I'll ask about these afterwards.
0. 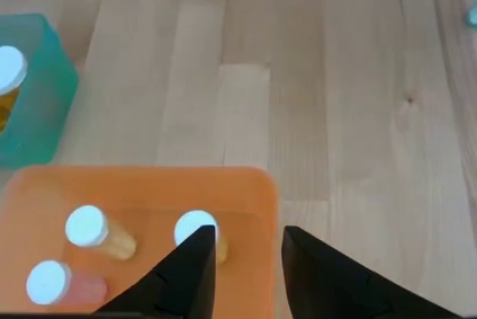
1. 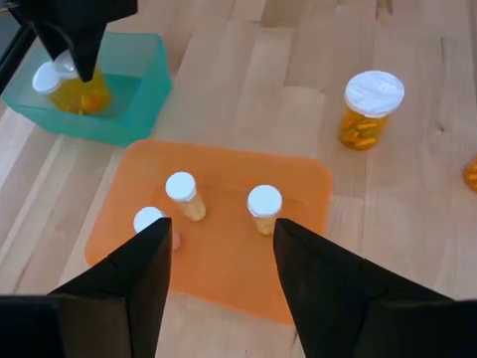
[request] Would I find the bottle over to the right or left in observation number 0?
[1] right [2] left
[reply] [2] left
